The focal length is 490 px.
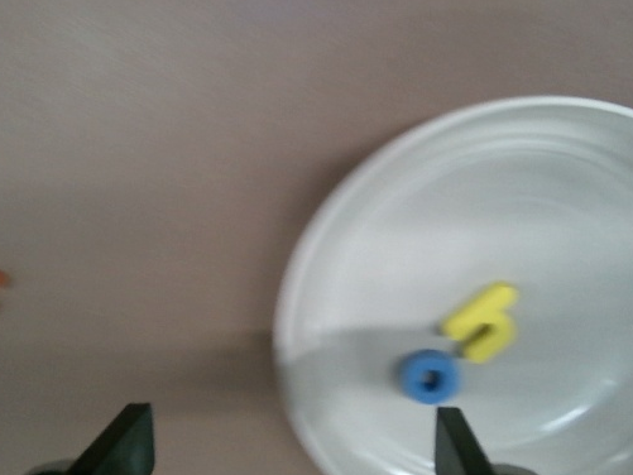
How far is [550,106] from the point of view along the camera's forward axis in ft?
0.580

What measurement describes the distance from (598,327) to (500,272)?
0.052 metres

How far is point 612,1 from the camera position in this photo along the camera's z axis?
0.609 ft

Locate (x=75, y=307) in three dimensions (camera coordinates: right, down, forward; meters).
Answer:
(-0.112, 0.033, 0.230)

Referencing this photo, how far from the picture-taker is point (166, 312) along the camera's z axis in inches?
8.98

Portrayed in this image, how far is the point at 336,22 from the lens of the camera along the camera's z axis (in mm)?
193

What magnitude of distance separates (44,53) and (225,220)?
0.100 meters

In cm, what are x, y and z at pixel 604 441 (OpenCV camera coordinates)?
(13.4, 9.5, 22.1)

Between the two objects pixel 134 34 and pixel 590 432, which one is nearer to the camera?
pixel 134 34

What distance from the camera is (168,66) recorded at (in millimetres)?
201

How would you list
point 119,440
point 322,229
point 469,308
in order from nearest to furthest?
point 119,440 → point 322,229 → point 469,308

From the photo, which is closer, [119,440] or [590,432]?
[119,440]

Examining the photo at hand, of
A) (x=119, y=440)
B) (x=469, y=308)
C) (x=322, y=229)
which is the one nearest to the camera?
(x=119, y=440)

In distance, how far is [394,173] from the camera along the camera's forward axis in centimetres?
18.9

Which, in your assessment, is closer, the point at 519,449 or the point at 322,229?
the point at 322,229

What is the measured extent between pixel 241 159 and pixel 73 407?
0.495 ft

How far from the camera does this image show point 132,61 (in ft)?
0.660

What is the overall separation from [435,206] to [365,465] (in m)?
0.123

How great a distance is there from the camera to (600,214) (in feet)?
0.648

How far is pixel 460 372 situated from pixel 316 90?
0.456ft

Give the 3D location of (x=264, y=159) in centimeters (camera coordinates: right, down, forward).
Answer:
(-2.2, -3.3, 20.8)

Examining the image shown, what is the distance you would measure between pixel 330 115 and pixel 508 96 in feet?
0.239

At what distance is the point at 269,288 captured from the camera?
0.222 metres
